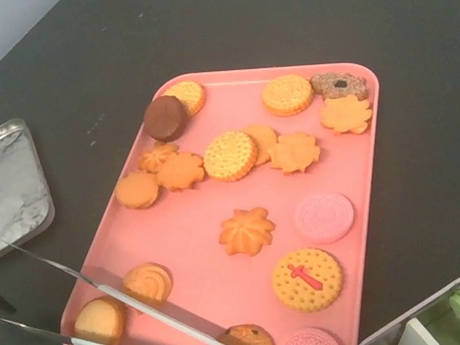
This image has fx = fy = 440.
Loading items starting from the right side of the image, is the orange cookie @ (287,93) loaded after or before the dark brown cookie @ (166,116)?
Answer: before
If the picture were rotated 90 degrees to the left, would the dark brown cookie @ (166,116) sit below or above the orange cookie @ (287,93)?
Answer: below
